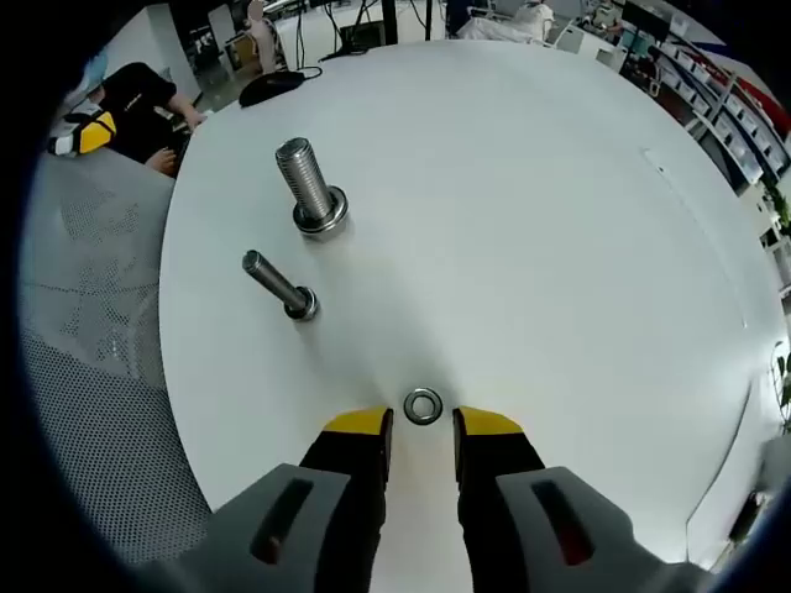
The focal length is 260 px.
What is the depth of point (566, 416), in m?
0.118
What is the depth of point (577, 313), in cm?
14.0
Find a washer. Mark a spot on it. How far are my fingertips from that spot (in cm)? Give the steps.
Where the fingertips would meet: pixel (431, 403), depth ≈ 12.8 cm
Washer: pixel (423, 407), depth ≈ 12.5 cm
Forward = object depth - fingertip depth = 12.5 - 12.8 = -0.3 cm
Right of the fingertips ≈ -0.4 cm
Down from the fingertips ≈ 0.1 cm
Straight-line distance = sqrt(forward^2 + right^2 + down^2) = sqrt((-0.3)^2 + (-0.4)^2 + 0.1^2) = 0.5 cm
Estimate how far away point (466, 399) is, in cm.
12.6
